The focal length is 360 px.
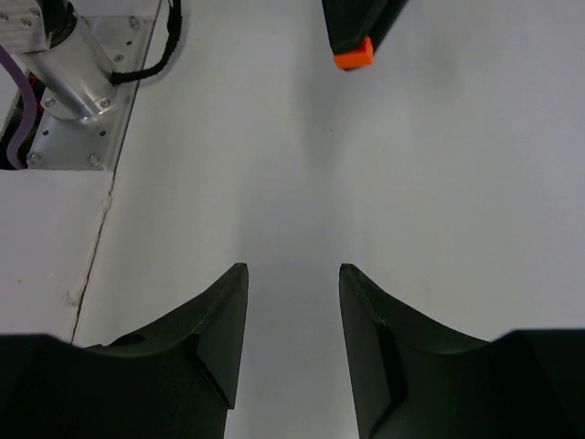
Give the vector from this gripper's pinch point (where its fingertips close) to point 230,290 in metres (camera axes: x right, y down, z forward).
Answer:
(-0.019, -0.001, -0.035)

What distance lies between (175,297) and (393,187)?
212mm

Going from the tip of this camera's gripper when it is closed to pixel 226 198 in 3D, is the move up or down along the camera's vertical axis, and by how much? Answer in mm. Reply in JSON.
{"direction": "up", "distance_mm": 44}

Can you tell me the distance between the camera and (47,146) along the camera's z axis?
0.348 metres

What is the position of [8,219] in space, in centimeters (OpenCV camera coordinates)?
(-26.7, -0.5, 32.6)

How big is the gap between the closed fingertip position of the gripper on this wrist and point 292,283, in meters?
0.152

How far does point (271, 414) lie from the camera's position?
263mm

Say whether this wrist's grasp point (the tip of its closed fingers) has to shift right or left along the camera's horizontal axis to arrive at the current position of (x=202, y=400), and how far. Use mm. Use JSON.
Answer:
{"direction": "left", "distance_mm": 19}

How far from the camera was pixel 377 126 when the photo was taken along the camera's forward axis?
1.151 ft

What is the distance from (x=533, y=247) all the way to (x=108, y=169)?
0.390 m

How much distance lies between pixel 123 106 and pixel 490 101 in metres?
0.371

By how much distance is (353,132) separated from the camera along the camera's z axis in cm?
35.0

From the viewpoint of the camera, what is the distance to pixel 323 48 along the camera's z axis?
1.285ft

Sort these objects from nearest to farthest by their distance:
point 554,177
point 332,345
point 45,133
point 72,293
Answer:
point 332,345 → point 72,293 → point 554,177 → point 45,133

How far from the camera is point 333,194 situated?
32.6cm

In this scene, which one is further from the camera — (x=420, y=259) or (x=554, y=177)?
(x=554, y=177)

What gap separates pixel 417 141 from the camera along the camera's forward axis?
0.342 m

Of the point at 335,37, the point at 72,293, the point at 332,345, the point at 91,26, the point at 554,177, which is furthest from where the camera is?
the point at 91,26

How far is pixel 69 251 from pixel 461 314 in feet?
1.094

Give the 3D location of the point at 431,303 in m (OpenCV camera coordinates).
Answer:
(0.106, 0.063, 0.287)

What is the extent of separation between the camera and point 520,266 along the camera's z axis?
11.57 inches

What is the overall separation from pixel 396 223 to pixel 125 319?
24.1 centimetres

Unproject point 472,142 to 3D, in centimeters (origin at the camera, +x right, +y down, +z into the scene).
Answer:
(16.4, -7.8, 33.9)

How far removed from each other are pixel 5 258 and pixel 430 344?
0.373 meters

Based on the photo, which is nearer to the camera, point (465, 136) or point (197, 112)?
point (465, 136)

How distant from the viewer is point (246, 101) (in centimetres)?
37.0
